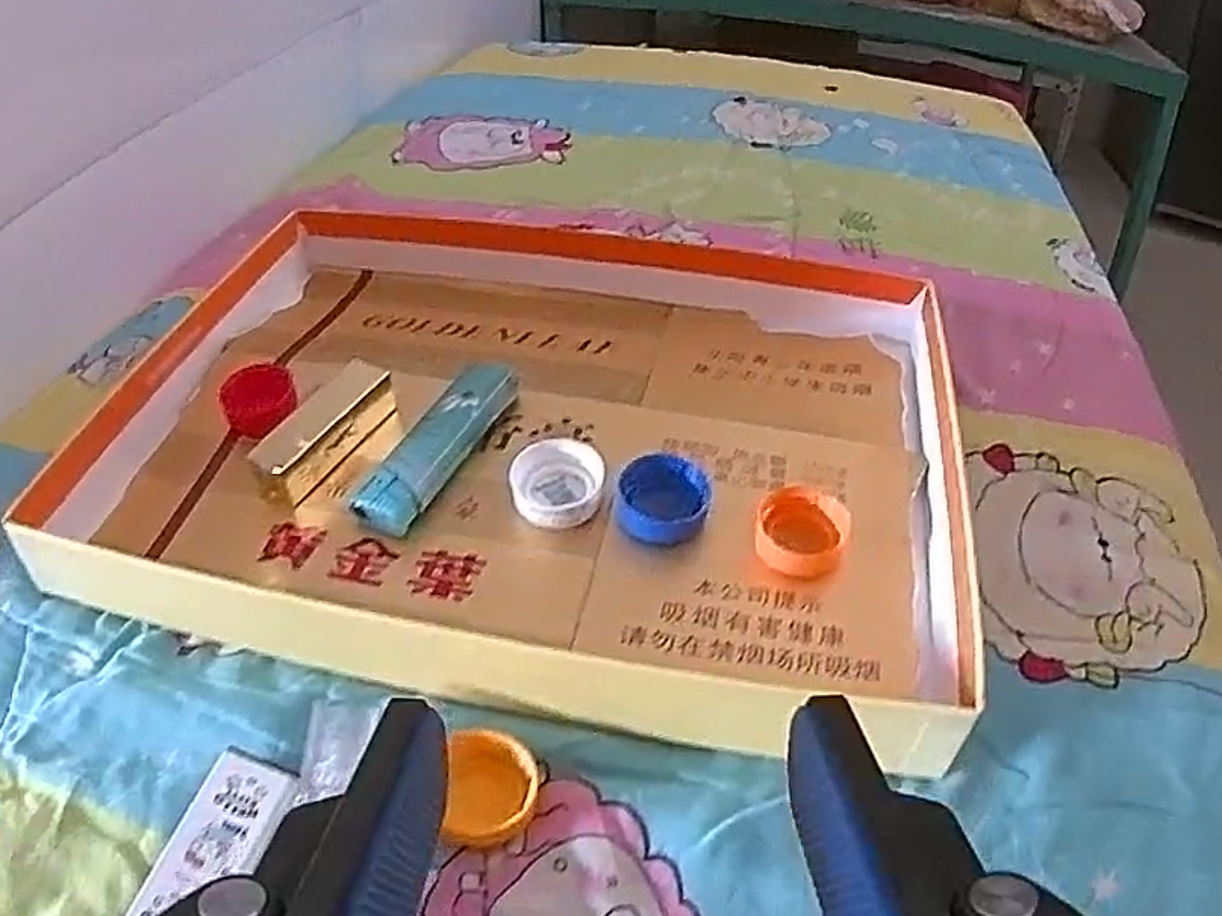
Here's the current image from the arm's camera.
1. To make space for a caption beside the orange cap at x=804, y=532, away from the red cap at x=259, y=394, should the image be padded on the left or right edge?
right
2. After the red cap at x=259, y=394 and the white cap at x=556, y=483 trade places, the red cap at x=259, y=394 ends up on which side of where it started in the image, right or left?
right
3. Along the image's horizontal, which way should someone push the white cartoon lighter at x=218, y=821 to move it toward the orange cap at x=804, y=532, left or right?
right
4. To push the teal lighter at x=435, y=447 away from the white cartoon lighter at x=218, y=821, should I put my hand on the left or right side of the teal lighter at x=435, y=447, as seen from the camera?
left
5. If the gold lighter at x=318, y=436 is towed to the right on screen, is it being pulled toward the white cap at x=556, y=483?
yes
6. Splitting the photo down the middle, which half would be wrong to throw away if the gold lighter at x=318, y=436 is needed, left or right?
left
